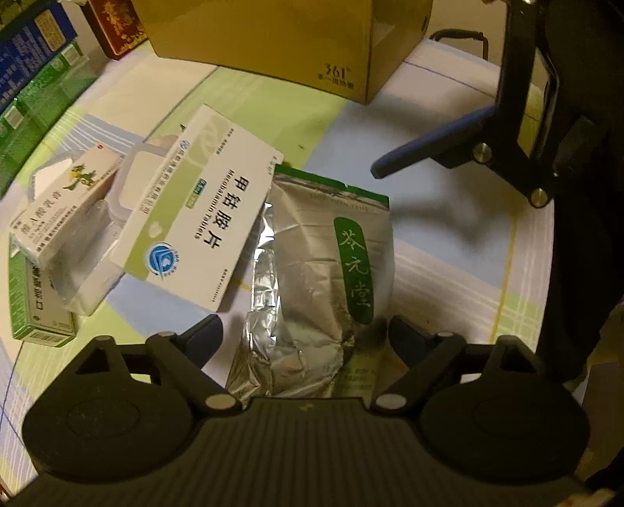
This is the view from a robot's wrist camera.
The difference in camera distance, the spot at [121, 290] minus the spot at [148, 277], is 4.3 centimetres.
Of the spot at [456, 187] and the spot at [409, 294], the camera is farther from the spot at [456, 187].
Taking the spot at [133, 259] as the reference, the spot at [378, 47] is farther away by 5.9 centimetres.
